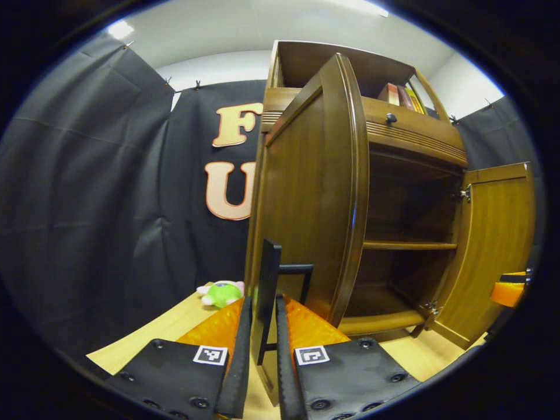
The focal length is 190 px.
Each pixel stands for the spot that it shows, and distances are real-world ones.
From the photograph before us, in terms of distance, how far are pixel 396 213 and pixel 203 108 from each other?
123.6cm

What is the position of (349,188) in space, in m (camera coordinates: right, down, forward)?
(0.049, -0.017, 0.125)

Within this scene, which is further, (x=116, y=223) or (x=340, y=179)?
(x=116, y=223)

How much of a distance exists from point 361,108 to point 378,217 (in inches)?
26.32

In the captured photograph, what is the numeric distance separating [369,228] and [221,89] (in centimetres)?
126.0

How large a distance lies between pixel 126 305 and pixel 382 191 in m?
1.303

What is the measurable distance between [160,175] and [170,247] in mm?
425

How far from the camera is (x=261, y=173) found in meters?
0.370

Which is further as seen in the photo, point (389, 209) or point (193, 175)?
point (193, 175)

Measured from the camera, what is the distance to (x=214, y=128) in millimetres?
916

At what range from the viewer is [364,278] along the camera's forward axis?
28.05 inches

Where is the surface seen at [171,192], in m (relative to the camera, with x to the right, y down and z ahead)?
(-0.555, -0.104, 0.844)

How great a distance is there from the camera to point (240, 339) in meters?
0.073

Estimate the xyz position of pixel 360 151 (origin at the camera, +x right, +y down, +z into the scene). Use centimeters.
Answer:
(5.9, -4.8, 12.1)

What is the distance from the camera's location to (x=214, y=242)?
94.7 centimetres

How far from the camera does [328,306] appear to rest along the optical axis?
0.124 metres

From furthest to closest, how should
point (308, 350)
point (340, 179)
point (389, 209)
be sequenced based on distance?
point (389, 209), point (340, 179), point (308, 350)

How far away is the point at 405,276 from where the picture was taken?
1.955 ft

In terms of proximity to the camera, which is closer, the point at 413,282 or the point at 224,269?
the point at 413,282

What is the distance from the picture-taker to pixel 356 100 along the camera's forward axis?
12.0 cm

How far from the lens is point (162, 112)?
79.4 centimetres

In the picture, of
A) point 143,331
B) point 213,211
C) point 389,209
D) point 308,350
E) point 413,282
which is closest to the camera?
point 308,350

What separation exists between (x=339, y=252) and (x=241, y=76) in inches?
56.28
